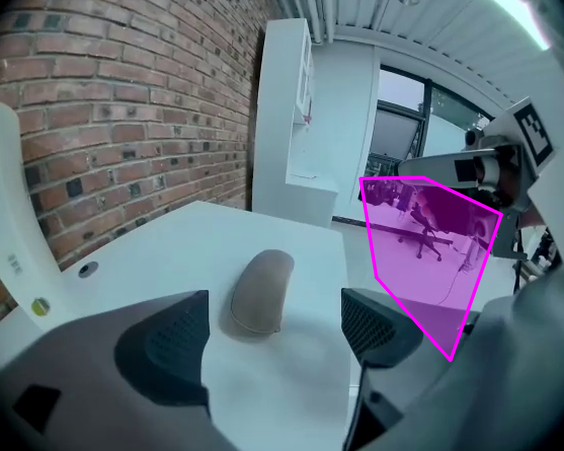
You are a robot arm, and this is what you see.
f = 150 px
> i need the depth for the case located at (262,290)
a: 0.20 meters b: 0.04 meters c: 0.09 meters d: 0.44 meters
a
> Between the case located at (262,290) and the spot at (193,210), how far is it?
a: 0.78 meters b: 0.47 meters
b
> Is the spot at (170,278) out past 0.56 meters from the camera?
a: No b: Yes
a
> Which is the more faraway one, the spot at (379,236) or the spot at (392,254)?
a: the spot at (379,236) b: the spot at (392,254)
a
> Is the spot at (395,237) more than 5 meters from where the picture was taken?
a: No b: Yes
a
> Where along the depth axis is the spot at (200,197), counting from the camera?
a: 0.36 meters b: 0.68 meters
b
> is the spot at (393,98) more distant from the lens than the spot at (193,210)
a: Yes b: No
a
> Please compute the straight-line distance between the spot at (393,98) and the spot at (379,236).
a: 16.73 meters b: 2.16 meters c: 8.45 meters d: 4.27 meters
b
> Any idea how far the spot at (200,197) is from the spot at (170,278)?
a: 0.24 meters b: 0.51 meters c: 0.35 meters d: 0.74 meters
b
